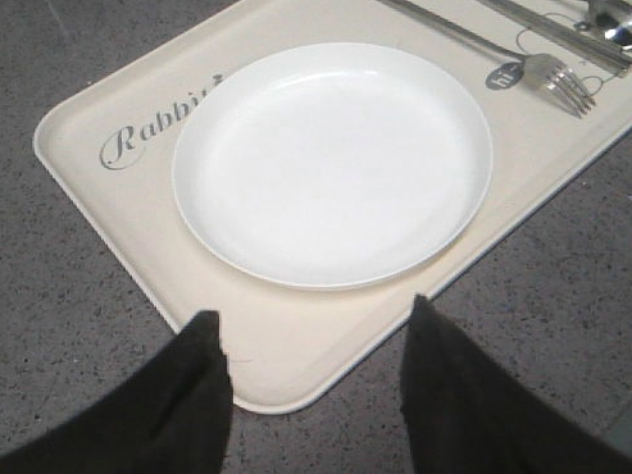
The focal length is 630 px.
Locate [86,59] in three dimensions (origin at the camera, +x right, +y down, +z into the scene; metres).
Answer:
(-0.168, -0.130, 0.460)

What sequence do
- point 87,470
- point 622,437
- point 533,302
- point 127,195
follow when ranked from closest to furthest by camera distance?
1. point 87,470
2. point 622,437
3. point 533,302
4. point 127,195

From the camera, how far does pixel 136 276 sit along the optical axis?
1.107 ft

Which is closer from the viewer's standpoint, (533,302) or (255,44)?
(533,302)

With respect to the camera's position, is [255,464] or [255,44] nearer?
[255,464]

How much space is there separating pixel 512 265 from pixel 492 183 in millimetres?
54

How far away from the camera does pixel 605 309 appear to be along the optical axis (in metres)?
0.308

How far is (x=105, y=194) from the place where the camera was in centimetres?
38.2

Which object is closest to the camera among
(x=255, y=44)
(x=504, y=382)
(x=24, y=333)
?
(x=504, y=382)

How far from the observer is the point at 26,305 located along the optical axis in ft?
1.136

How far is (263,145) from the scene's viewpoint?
1.271ft

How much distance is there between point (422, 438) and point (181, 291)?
0.243 metres

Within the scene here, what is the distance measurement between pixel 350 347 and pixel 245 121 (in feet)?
0.551

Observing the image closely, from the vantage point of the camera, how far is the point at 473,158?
35.8 centimetres

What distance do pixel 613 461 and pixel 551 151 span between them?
318 millimetres

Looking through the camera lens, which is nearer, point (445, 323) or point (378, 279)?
point (445, 323)

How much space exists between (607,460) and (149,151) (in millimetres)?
362

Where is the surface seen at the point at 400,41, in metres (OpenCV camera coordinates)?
(0.059, -0.135, 0.431)

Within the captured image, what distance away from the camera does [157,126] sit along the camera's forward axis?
0.410 meters

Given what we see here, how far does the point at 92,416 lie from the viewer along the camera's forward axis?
8.1 centimetres

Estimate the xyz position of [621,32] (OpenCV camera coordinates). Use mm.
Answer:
(199, -133, 407)

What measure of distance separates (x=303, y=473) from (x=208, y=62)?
28.6 centimetres

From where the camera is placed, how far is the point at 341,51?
41.0 cm
